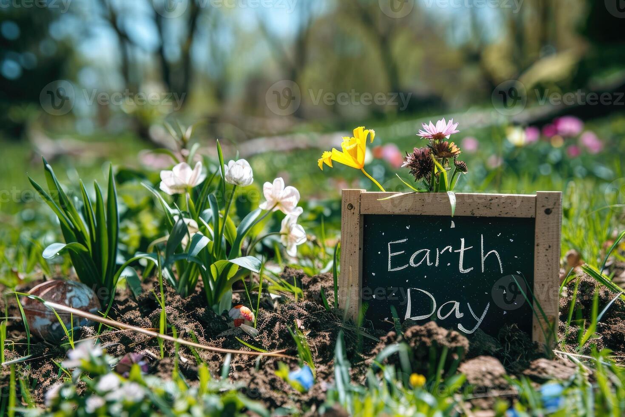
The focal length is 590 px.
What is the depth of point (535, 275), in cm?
65.7
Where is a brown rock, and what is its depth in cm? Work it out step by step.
Location: (63, 298)
Edge pixels: (28, 321), (94, 292)
Span in pixels = √((94 - 28)² + (321 - 292)²) = 72 px
Physical span ≈ 9.1 cm
Depth = focal length · physical span / span in pixels = 590 · 9.1 / 72 = 74.6 cm
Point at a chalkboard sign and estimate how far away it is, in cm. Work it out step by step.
Location: (451, 259)
Edge pixels: (342, 253), (558, 266)
Span in pixels = √((558 - 342)² + (266 - 253)²) = 216 px
Physical span ≈ 24.8 cm
Depth = focal length · physical span / span in pixels = 590 · 24.8 / 216 = 67.7 cm
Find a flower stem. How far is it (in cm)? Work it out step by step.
Location: (225, 218)
Edge pixels: (217, 255), (235, 184)
Span in pixels = √((235 - 217)² + (255 - 184)²) = 73 px
Physical span ≈ 8.9 cm
Depth = focal length · physical span / span in pixels = 590 · 8.9 / 73 = 71.9 cm
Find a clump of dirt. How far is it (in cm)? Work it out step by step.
Location: (427, 346)
Edge pixels: (376, 346), (468, 349)
Span in pixels = √((468 - 376)² + (349 - 346)²) = 92 px
Physical span ≈ 9.3 cm
Depth = focal length · physical span / span in pixels = 590 · 9.3 / 92 = 59.6 cm
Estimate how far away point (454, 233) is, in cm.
68.3
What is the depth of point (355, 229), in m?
0.698
